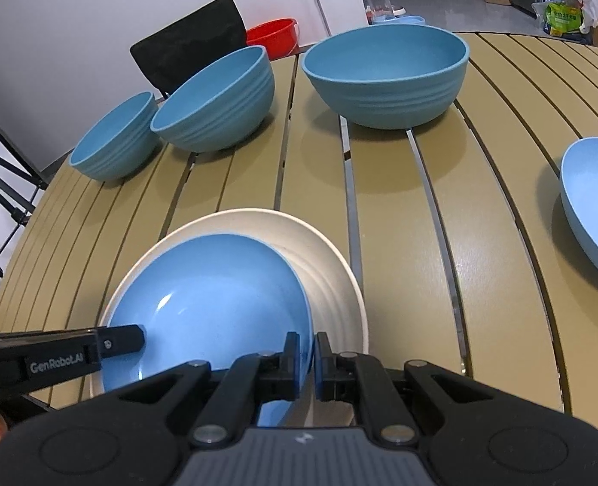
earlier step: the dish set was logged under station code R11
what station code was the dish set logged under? station code R11
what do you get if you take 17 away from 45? 45 minus 17 is 28.
What's the depth of the blue plate at (215, 294) in this frame (centimetres)? Number only. 18.1
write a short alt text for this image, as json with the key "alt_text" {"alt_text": "a black gripper over a slatted table with blue bowls and a cream plate"}
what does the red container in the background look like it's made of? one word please plastic
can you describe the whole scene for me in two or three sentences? a black gripper reaches over a tan slatted table, with a blue bowl sitting on a cream plate right by its jaws. more blue bowls are spread around the table. behind it there's a pale wall, something black that looks like a chair back, and a red container.
